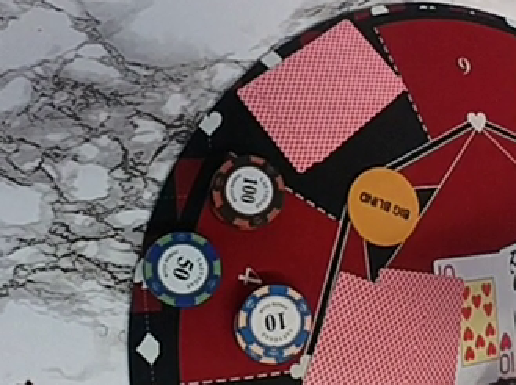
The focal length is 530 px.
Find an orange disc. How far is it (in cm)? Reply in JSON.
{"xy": [381, 196], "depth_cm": 31.9}
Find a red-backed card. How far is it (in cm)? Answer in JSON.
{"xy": [419, 310], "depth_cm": 30.7}
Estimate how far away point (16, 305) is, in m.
0.258
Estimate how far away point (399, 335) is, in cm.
30.0
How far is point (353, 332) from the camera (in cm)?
29.4
